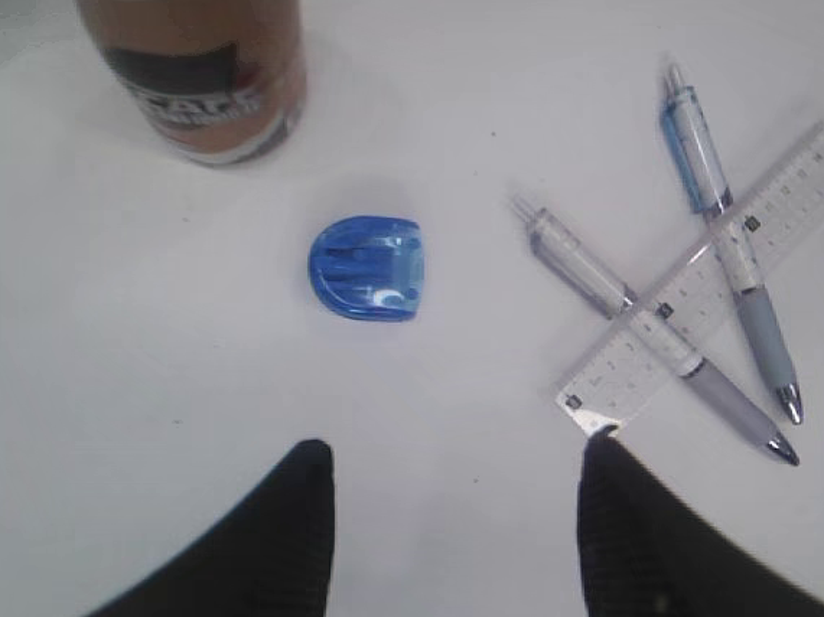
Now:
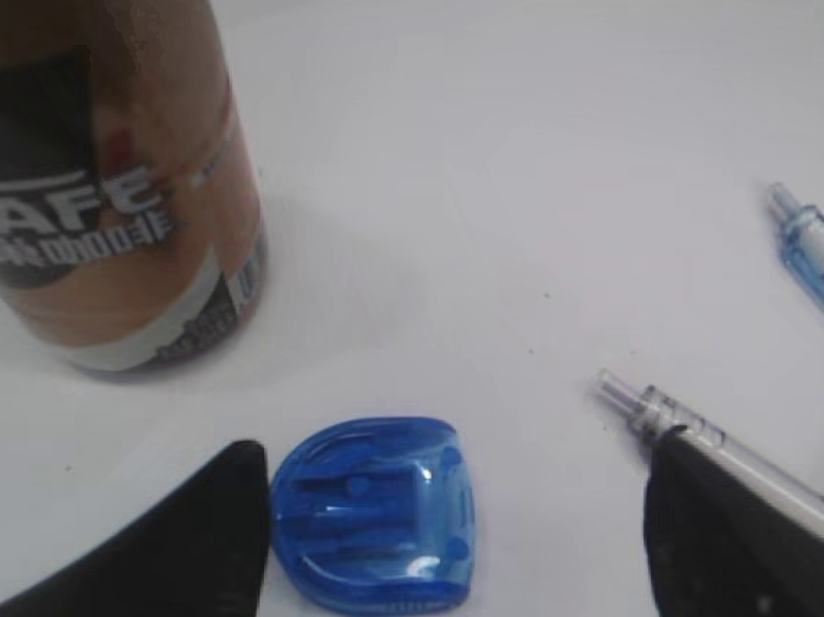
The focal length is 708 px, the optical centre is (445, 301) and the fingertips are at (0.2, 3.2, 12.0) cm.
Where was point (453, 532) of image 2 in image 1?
[410, 284]
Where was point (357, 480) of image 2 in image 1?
[359, 251]
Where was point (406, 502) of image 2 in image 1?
[385, 266]
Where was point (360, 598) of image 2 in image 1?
[356, 313]
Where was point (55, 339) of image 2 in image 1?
[183, 148]
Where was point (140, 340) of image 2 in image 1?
[234, 152]
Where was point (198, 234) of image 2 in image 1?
[274, 104]
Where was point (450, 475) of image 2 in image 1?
[411, 254]
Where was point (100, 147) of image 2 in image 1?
[234, 81]
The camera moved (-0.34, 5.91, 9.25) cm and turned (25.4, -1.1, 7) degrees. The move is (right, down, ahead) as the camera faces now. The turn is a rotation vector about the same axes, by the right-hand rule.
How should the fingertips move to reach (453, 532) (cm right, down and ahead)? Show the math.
Same point in image 1: (410, 284)
Lens distortion: small
With the camera's turn undone = (410, 284) rotated by (-25.4, 1.1, -7) degrees = (440, 620)
Shift in y = 620 - 532 = 88 px
Pixels from centre = 620 - 301 = 319 px
Depth = (focal length × move down - pixels from centre × move ahead) / shift = (708 × 5.91 - 319 × 9.25) / 88 = (4184.28 - 2950.75) / 88 = 1233.53 / 88 = 14.0 cm
Right of the camera = (x - centre x) × depth / focal length = (453 - 445) × 14.0 / 708 = 0.2 cm
Down from the camera = (y - centre y) × depth / focal length = (532 - 301) × 14.0 / 708 = 4.6 cm
Offset = (right, down, depth) - fingertips = (0.2, 4.6, 14.0) - (0.2, 3.2, 12.0) = (0.0, 1.4, 2.0) cm
Between the fingers? no
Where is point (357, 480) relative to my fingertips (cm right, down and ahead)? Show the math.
Same point in image 1: (359, 251)
Lens distortion: small
With the camera's turn undone = (359, 251) rotated by (-25.4, 1.1, -7) degrees = (382, 588)
Shift in y = 588 - 480 = 108 px
Pixels from centre = 588 - 301 = 287 px
Depth = (focal length × move down - pixels from centre × move ahead) / shift = (708 × 5.91 - 287 × 9.25) / 108 = (4184.28 - 2654.75) / 108 = 1529.53 / 108 = 14.2 cm
Right of the camera = (x - centre x) × depth / focal length = (357 - 445) × 14.2 / 708 = -1.8 cm
Down from the camera = (y - centre y) × depth / focal length = (480 - 301) × 14.2 / 708 = 3.6 cm
Offset = (right, down, depth) - fingertips = (-1.8, 3.6, 14.2) - (0.2, 3.2, 12.0) = (-2.0, 0.4, 2.2) cm
Between the fingers? no
